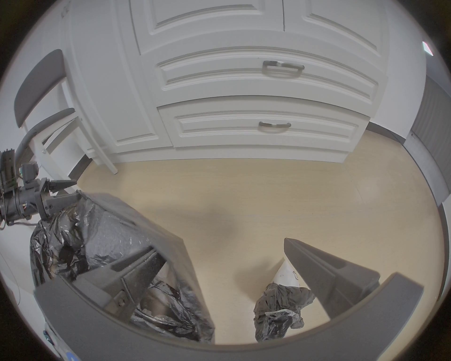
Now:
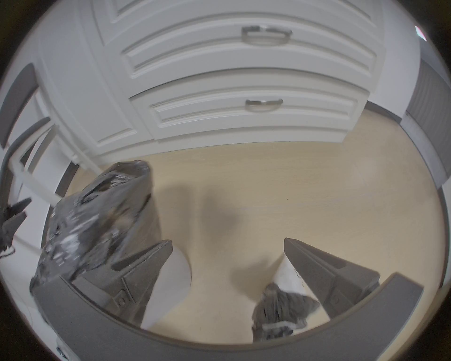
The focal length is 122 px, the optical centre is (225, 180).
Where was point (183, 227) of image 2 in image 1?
[193, 228]
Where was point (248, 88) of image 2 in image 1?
[262, 111]
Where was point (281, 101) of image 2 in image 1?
[289, 124]
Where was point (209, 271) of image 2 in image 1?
[213, 270]
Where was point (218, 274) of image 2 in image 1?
[222, 274]
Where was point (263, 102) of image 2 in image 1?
[274, 125]
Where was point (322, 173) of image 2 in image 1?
[322, 191]
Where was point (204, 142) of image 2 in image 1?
[218, 154]
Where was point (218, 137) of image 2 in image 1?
[231, 152]
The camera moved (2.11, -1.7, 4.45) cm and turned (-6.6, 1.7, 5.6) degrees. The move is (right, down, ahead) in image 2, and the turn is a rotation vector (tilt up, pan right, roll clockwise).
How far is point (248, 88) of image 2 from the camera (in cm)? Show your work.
Same point in image 1: (262, 111)
Lens distortion: too large to triangulate
Estimated depth ≈ 27.1 cm
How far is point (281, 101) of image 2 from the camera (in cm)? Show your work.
Same point in image 1: (289, 124)
Lens distortion: too large to triangulate
Estimated depth ≈ 29.0 cm
